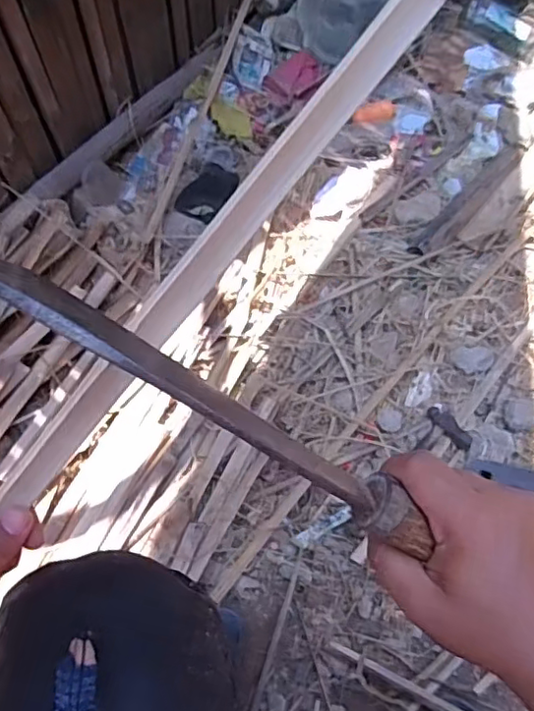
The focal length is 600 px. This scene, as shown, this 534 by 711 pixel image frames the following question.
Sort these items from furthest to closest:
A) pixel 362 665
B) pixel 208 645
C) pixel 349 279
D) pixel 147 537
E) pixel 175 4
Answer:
pixel 175 4 → pixel 349 279 → pixel 147 537 → pixel 362 665 → pixel 208 645

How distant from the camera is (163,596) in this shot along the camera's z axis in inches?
16.23

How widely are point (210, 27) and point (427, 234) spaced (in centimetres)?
60.6

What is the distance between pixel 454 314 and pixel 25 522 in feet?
2.545

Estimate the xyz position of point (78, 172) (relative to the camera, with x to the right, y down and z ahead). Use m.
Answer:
(-0.318, -0.303, 1.073)

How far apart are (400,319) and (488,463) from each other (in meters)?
0.267

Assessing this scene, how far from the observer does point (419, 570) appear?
298mm

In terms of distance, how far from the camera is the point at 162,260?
1.025 meters

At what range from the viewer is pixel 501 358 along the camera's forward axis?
92.9 cm

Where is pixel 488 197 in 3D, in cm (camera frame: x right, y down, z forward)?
(38.2, -26.5, 107.2)

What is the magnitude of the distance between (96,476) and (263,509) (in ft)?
0.770

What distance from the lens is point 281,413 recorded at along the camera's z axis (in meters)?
0.899

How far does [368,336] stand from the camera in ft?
3.110

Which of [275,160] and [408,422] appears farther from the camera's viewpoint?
[408,422]

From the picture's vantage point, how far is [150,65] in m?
1.171

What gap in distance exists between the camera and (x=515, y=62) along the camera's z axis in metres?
1.271

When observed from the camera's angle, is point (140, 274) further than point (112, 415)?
Yes

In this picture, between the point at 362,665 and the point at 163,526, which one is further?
the point at 163,526

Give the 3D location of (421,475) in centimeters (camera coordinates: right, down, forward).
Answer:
(7.7, 6.1, 29.4)

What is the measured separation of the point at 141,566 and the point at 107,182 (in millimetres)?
831

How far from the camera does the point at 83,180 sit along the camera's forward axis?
3.521ft

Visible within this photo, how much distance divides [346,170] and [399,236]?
0.548 ft

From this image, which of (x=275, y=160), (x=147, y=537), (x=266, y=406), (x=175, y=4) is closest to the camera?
(x=275, y=160)
